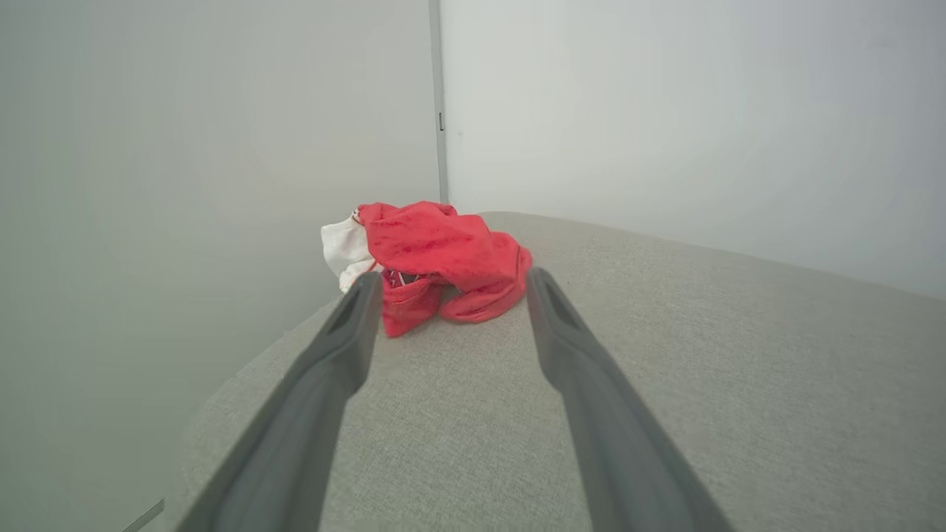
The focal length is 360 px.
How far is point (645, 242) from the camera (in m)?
0.44
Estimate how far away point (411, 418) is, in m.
0.25
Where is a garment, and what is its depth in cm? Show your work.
Position in the image: (443, 254)
Edge pixels: (435, 202), (456, 321)
Apparent span = sqrt((456 - 435)^2 + (321 - 202)^2) = 121 px
True span: about 11.2 cm
Depth = focal length * true span / apparent span = 360 * 11.2 / 121 = 33.3 cm
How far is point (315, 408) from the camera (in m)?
0.07
